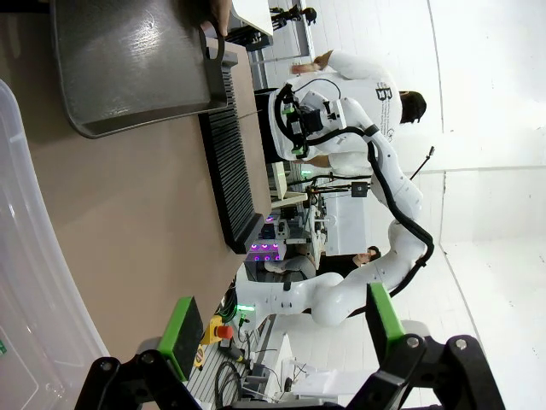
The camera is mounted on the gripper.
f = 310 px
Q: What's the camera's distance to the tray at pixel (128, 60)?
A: Around 0.4 m.
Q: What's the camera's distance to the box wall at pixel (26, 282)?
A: Around 0.2 m.
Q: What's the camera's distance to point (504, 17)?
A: Around 2.9 m.
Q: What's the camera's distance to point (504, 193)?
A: Around 4.0 m.
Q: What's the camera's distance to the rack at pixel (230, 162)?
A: Around 0.7 m.
